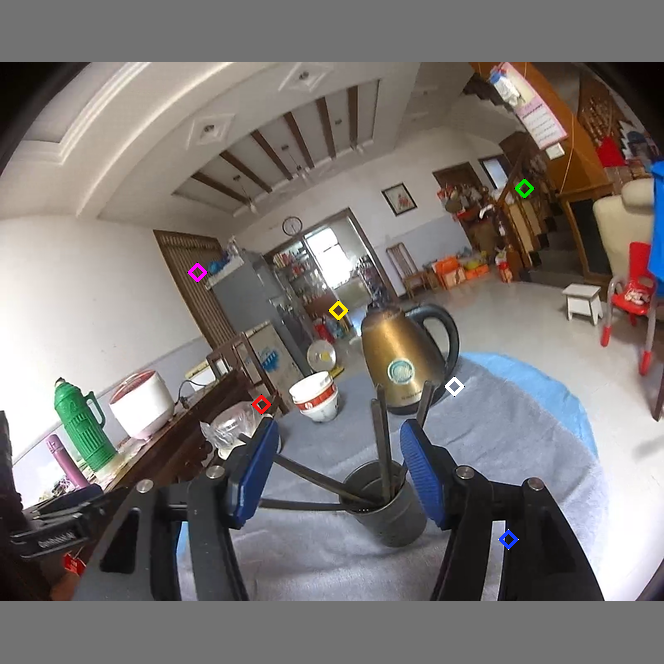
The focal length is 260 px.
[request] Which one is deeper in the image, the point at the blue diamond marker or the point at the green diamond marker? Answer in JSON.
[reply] {"answer": "point at the green diamond marker"}
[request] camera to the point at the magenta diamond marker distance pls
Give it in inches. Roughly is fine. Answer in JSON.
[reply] {"answer_in": 110}
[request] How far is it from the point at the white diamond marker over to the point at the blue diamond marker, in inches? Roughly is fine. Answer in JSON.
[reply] {"answer_in": 19}
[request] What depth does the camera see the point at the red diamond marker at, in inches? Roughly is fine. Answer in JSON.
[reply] {"answer_in": 63}
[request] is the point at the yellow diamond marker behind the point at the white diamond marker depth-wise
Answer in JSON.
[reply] {"answer": true}
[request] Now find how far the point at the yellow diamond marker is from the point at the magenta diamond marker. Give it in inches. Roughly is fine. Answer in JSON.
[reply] {"answer_in": 102}
